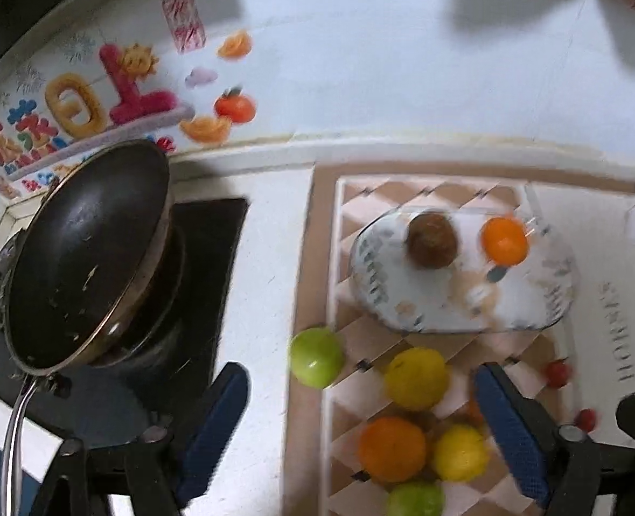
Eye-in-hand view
### Tell me the distance from the viewpoint to the dark pan @ (84,259). (in mm) A rough figure will do.
It's about 398 millimeters away.

### The orange fruit @ (505,241) to the brown fruit @ (431,246), how far (mm)? A rough figure will do.
My estimate is 88 millimeters.

### How far from the camera would you say the yellow citrus @ (416,377) is (mm)? A rough figure will do.
I'd estimate 266 millimeters.

### Estimate the camera's range to the green apple @ (316,357). (in mm) A rough figure will do.
Maybe 300 millimeters.

### I'm wondering how far pixel (503,208) is from the green apple @ (316,357). (in mm) A rough figure will do.
approx 325 millimeters

